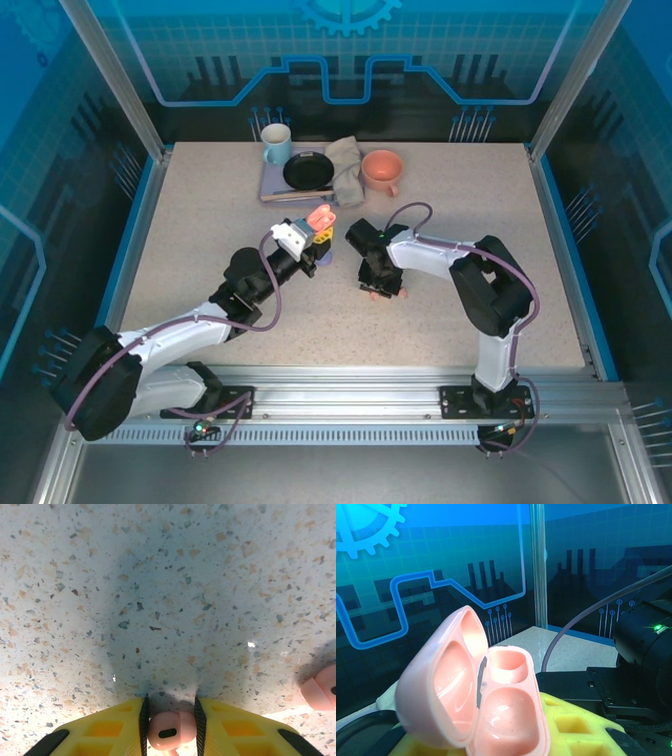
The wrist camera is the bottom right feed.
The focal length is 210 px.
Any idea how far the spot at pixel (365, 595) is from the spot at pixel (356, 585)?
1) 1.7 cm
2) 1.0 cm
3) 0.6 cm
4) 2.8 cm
4

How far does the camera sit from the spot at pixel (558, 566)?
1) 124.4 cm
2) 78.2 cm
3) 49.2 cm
2

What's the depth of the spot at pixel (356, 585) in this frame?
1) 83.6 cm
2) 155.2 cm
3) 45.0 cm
3

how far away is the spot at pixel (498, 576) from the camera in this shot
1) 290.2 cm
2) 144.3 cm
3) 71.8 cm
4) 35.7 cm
3

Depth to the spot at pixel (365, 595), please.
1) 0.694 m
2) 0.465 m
2

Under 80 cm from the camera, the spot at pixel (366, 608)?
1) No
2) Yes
2

